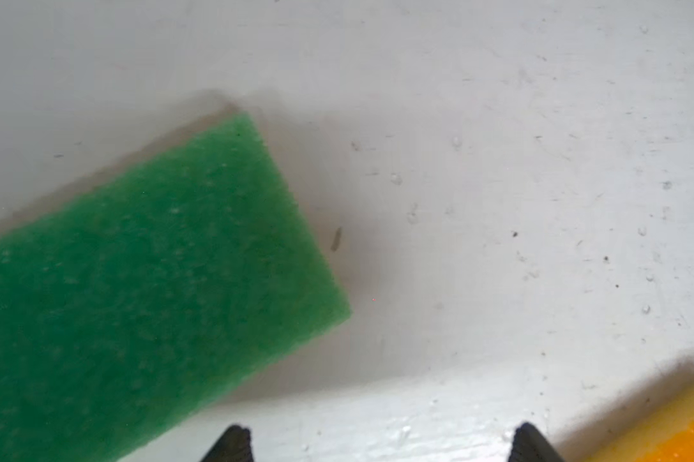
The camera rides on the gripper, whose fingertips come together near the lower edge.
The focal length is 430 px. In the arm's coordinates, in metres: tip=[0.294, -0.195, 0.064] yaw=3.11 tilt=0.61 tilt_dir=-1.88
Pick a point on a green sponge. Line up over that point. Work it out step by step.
Green sponge: pixel (100, 314)
Where the gripper would land: (343, 374)
Gap right in the picture ≈ -0.070 m
Gap up in the picture ≈ 0.024 m
Picture right, in the arm's axes = (cos(yaw), sin(yaw)) = (cos(3.11), sin(3.11)) = (-1.000, 0.032)
Picture up, in the arm's axes = (-sin(yaw), cos(yaw)) = (-0.032, -1.000)
Move = gap right × picture right + gap up × picture up = -0.070 × (-1.000, 0.032) + 0.024 × (-0.032, -1.000) = (0.069, -0.026) m
Target = tip + move = (0.294, -0.195) + (0.069, -0.026) = (0.363, -0.221) m
Distance to move = √(0.069² + (-0.026)²) = 0.074 m
Lined up already (within 0.02 m)? 0.074 ≥ 0.02, so no
